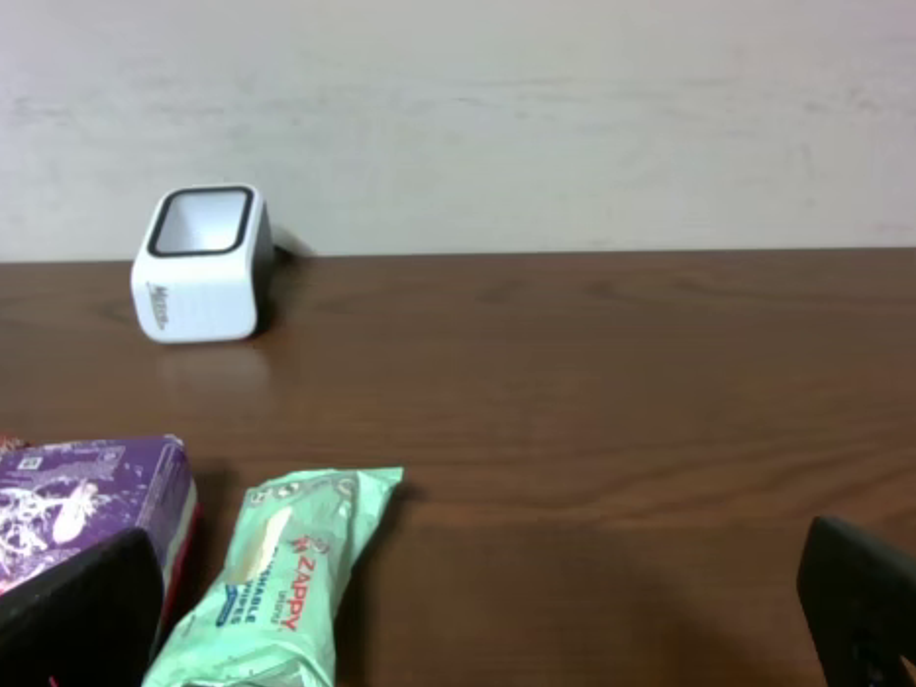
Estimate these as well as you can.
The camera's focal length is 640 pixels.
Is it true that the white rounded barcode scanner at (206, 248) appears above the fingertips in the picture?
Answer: yes
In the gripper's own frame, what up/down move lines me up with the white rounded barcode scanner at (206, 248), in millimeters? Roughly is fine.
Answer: down by 55
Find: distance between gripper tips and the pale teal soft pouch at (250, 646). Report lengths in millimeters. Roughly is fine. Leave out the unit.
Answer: 166
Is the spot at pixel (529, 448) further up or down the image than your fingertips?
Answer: up
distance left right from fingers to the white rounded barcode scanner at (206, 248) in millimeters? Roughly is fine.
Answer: left by 198
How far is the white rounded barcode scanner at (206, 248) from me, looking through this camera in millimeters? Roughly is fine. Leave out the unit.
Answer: 472
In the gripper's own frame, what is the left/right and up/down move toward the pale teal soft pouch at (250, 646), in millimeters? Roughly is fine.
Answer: left by 78, then down by 117
